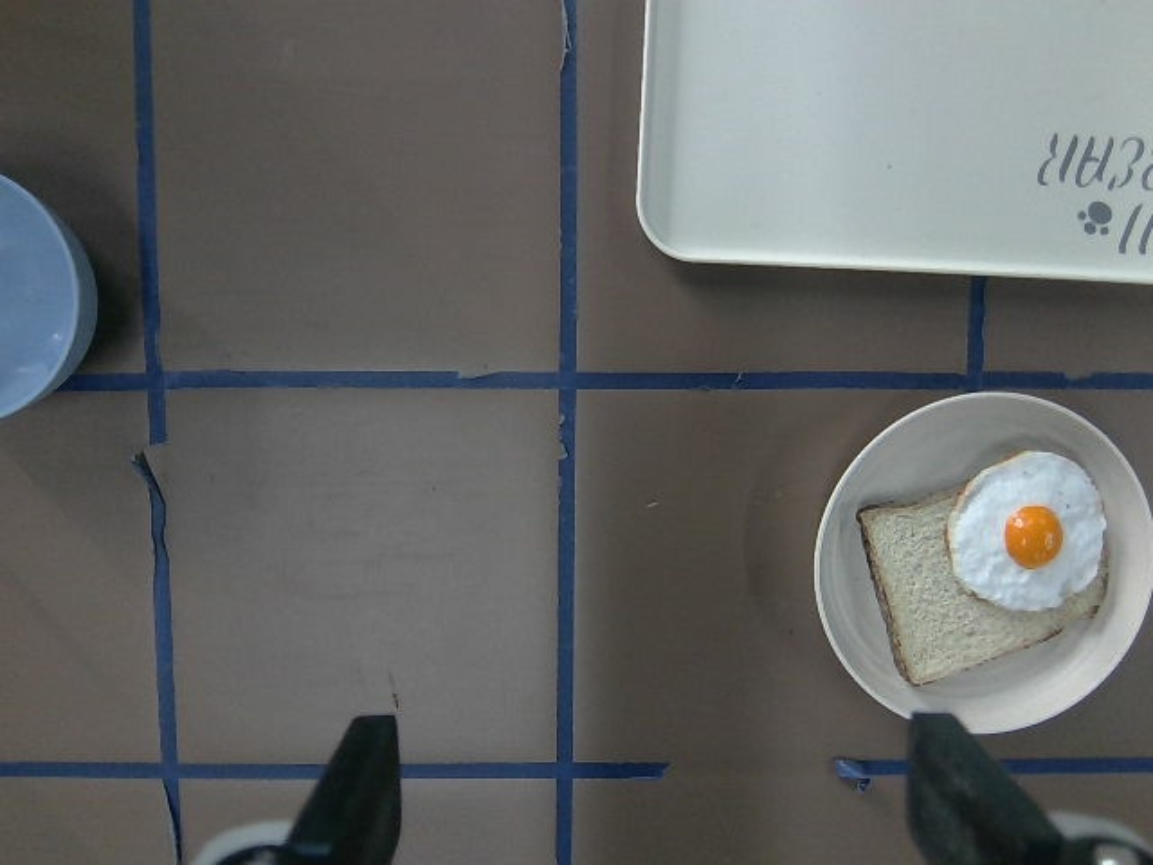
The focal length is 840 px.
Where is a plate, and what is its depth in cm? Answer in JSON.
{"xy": [939, 446], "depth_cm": 48.7}
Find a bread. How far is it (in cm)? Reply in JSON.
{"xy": [943, 629], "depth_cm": 48.7}
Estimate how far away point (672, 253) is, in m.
0.47
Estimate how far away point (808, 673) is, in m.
0.51
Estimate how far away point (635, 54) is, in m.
0.47
